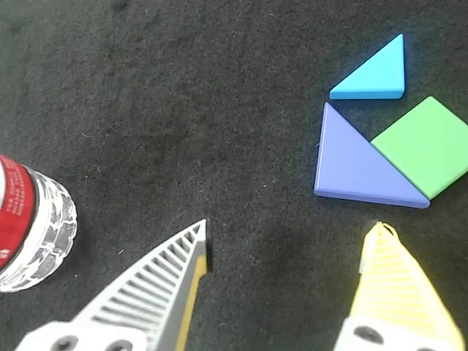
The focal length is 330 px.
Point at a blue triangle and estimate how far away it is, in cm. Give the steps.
Location: (373, 73)
Edges: (363, 63), (392, 99)
Size in the image = √((392 - 363)² + (99 - 63)²) = 46 px
Real size ≈ 2.3 cm
Distance = focal length × real size / size in the image = 330 × 2.3 / 46 = 16.5 cm
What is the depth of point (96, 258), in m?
0.169
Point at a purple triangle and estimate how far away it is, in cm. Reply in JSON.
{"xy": [355, 172], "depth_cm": 14.6}
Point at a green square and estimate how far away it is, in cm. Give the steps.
Location: (424, 146)
Edges: (401, 117), (462, 175)
Size in the image = √((462 - 401)² + (175 - 117)²) = 84 px
Real size ≈ 3.4 cm
Distance = focal length × real size / size in the image = 330 × 3.4 / 84 = 13.4 cm
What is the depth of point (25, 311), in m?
0.167
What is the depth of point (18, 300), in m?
0.171
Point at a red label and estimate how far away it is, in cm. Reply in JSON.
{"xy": [29, 227], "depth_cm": 14.0}
